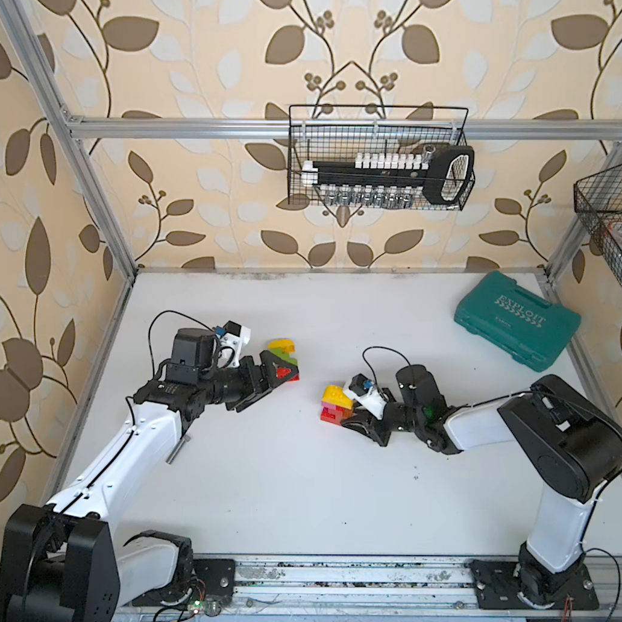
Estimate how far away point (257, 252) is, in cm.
121.3
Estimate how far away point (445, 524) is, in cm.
82.7
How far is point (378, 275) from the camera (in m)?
1.233
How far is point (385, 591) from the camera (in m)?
0.750
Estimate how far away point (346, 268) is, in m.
1.260
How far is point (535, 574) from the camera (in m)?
0.655
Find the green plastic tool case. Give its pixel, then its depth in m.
(533, 329), 1.050 m
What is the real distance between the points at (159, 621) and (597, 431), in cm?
73.1
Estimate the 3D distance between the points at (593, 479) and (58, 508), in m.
0.565
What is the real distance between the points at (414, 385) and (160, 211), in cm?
76.7
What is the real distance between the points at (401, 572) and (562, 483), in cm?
38.8
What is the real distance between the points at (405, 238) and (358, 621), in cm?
85.6
